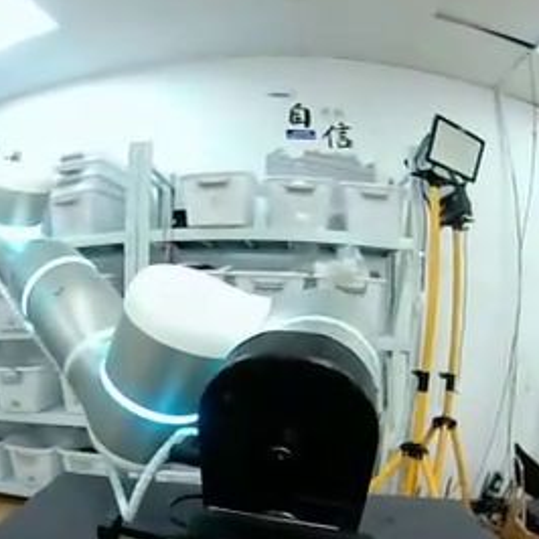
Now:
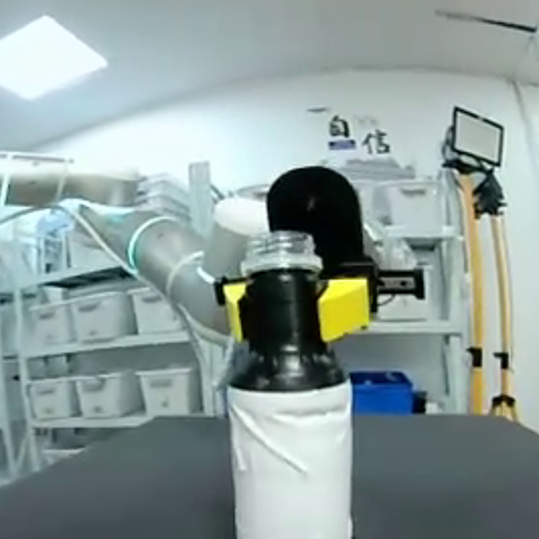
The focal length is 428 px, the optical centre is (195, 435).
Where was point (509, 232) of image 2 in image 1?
[471, 248]
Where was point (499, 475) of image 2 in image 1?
out of view
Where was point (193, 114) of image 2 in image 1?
[144, 87]
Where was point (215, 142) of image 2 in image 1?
[165, 117]
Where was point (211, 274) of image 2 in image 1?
[119, 389]
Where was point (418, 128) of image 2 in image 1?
[386, 126]
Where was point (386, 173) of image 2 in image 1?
[345, 170]
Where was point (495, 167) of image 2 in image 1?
[468, 182]
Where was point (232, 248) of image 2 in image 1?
[148, 355]
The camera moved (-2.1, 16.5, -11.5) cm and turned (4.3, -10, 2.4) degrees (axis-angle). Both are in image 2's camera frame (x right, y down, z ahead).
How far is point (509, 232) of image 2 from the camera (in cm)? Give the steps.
Same point in image 1: (471, 248)
Lens distortion: too large to triangulate
Depth by eye ≈ 168.9 cm
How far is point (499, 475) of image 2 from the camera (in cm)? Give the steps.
Same point in image 1: out of view, so can't triangulate
Depth by eye ≈ 37.4 cm
